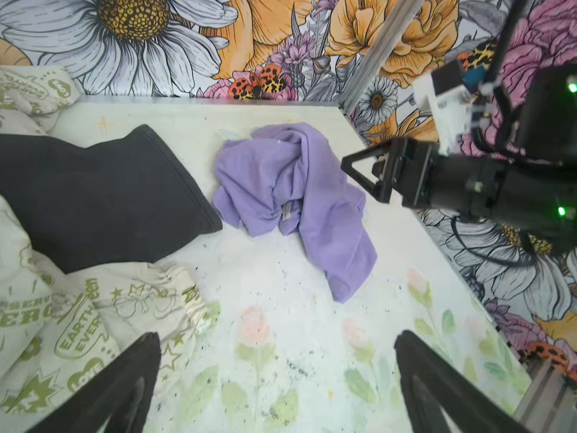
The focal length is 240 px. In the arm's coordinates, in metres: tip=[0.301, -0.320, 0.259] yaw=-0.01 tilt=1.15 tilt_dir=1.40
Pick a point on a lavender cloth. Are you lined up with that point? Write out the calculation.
Lavender cloth: pixel (284, 185)
Where the gripper would land if it went straight down: (203, 389)
Error right in the image ≈ 0.075 m
Error up in the image ≈ 0.248 m
Image right, in the arm's axes = (cos(yaw), sin(yaw)) = (cos(-0.01), sin(-0.01)) = (1.000, -0.010)
Image up, in the arm's axes = (-sin(yaw), cos(yaw)) = (0.010, 1.000)
Move = error right × image right + error up × image up = 0.075 × (1.000, -0.010) + 0.248 × (0.010, 1.000) = (0.077, 0.247) m
Target = tip + move = (0.301, -0.320) + (0.077, 0.247) = (0.378, -0.073) m
Length of the move = √(0.077² + 0.247²) = 0.259 m
Lined up (within 0.02 m)? 0.259 ≥ 0.02, so no
